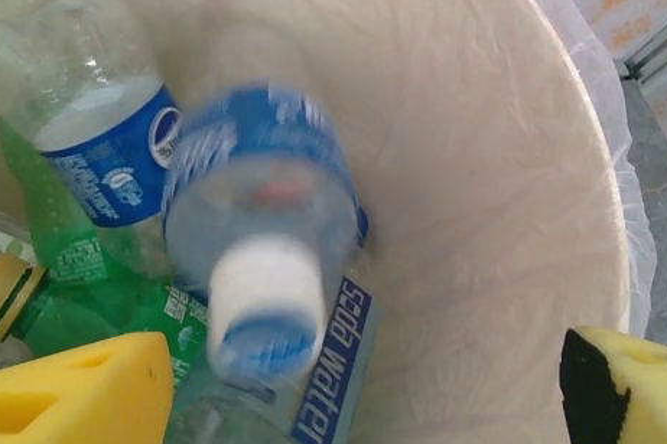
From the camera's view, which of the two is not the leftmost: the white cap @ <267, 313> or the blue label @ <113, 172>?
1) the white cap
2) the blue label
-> 1
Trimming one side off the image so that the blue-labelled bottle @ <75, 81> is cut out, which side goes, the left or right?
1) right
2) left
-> 2
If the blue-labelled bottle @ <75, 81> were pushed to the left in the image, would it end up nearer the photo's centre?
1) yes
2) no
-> 2
